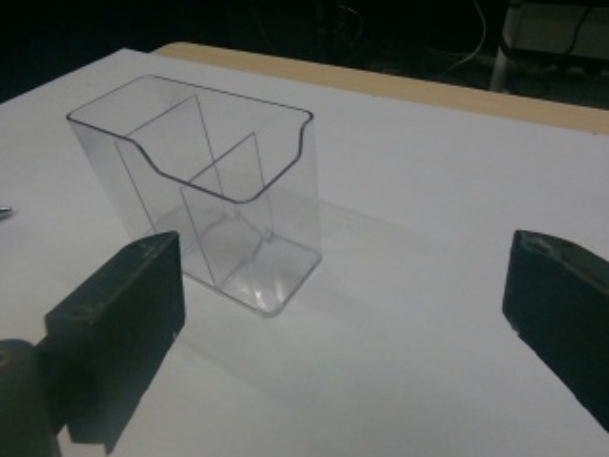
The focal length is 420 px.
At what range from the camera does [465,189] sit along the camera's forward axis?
30.6 centimetres

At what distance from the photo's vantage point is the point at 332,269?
26.0 centimetres

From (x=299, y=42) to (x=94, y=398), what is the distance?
1.61 m

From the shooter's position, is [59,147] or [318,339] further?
[59,147]

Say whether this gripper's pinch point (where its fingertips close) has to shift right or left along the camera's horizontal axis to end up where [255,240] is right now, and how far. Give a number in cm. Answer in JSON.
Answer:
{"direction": "left", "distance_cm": 3.2}

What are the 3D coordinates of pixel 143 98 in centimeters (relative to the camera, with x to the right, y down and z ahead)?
(-9.8, -8.0, 25.3)

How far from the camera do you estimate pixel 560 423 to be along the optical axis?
184mm

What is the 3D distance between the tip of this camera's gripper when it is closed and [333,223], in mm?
179

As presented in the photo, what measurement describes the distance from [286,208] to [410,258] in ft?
0.32

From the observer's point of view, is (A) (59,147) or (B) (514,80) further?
(B) (514,80)

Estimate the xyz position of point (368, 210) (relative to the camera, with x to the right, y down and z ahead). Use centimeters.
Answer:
(4.6, -1.3, 29.7)

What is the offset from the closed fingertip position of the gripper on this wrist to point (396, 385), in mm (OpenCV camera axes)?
(36, 71, 90)

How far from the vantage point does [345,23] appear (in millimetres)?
1775

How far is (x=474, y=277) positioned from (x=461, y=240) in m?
0.03

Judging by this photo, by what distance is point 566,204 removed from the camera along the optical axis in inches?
11.24

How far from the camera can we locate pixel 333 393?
0.20 metres

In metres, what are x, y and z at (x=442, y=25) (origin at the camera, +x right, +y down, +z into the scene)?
(0.543, -0.798, 1.615)

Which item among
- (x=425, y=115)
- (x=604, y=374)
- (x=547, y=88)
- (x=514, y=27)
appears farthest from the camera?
(x=547, y=88)

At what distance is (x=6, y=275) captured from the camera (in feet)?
0.92

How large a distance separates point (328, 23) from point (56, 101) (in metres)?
1.50

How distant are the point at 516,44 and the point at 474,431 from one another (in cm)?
155.6

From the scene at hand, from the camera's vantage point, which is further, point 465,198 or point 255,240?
point 465,198

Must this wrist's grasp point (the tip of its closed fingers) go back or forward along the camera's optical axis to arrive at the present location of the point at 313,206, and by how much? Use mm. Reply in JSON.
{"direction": "forward", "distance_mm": 120}

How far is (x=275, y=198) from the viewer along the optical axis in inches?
7.63

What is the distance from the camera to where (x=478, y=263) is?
0.834 feet

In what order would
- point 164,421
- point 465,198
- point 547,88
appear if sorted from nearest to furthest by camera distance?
point 164,421 < point 465,198 < point 547,88

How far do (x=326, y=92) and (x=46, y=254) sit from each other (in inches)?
11.91
